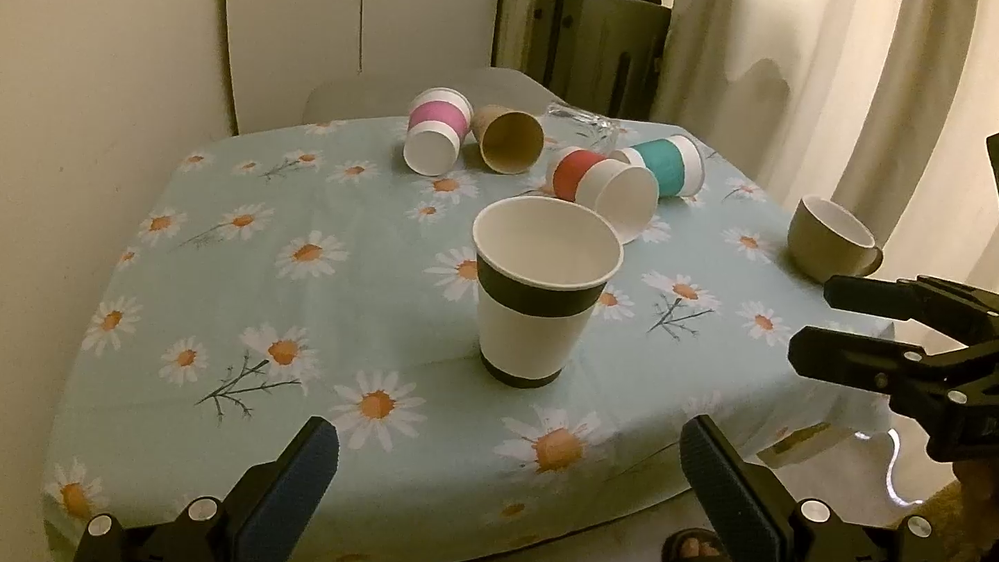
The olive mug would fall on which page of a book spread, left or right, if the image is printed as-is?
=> Right
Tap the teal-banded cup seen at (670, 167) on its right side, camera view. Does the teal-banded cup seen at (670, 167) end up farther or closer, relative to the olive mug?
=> Farther
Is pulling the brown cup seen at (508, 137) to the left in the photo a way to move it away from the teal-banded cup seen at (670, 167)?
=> Yes
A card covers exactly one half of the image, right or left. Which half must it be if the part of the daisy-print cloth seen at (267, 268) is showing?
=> Right
